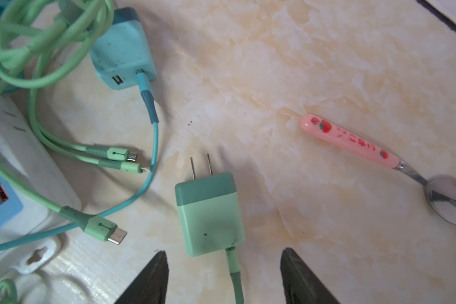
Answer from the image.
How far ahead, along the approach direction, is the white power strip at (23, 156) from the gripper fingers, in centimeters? ~4.1 centimeters
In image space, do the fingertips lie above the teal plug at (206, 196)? no
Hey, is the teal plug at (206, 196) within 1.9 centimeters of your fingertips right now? no
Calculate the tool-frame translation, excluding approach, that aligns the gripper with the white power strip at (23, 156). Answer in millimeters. left by 128 millimeters, then up by 34 millimeters
